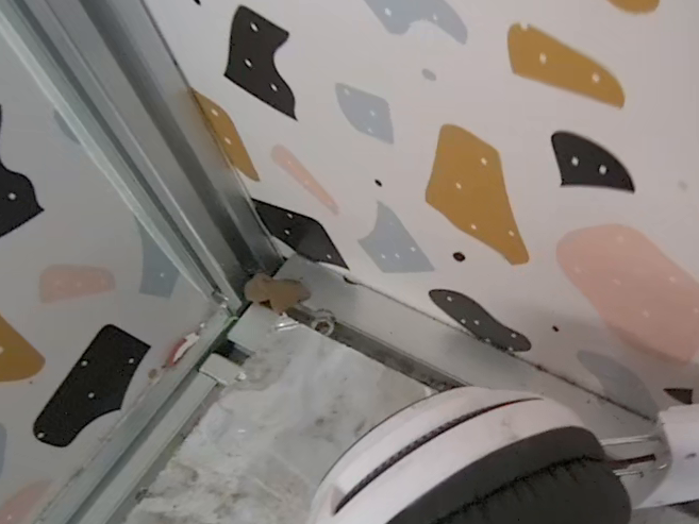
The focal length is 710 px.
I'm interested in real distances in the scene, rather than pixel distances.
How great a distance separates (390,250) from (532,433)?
14.6cm

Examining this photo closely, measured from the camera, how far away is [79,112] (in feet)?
1.024

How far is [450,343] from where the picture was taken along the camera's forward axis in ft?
1.026

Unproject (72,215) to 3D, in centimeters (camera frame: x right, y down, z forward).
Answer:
(-10.4, -1.4, 33.4)

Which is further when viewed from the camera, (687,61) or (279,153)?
(279,153)

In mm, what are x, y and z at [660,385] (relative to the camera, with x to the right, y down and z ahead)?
(119, 43, 255)

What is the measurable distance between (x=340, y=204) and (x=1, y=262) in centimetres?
12.8

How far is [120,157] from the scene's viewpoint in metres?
0.325

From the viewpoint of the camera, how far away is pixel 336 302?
0.344 metres

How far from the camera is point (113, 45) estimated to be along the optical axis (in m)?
0.297

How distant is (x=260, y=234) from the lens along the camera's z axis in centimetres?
37.3

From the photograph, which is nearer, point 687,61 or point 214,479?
point 687,61

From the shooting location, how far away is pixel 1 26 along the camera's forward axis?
29.4cm

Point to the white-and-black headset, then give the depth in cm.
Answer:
(475,523), 15.6 cm

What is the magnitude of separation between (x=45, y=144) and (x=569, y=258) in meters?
0.202

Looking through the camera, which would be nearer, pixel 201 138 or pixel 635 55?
pixel 635 55

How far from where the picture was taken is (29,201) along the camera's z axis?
0.323m

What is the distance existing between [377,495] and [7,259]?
0.689 feet
